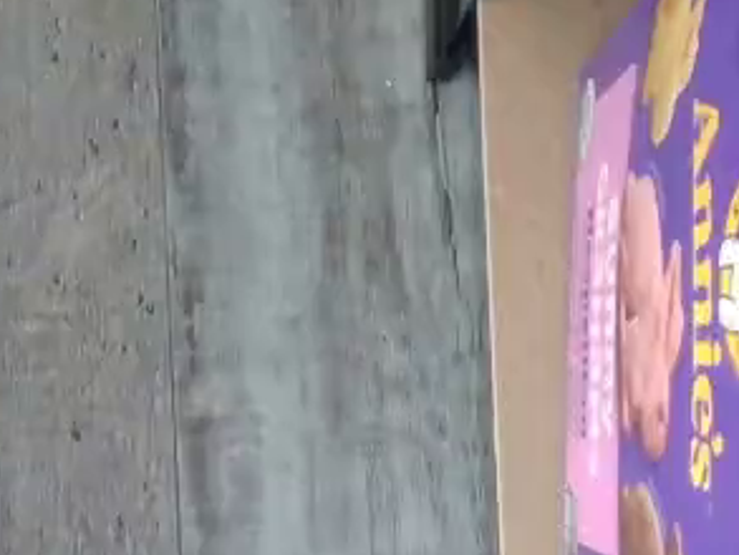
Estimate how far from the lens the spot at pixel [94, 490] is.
I'd estimate 18.3in.
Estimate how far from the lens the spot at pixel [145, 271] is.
I'd estimate 18.6in.
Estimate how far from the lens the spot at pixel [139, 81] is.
I'd estimate 18.9in.
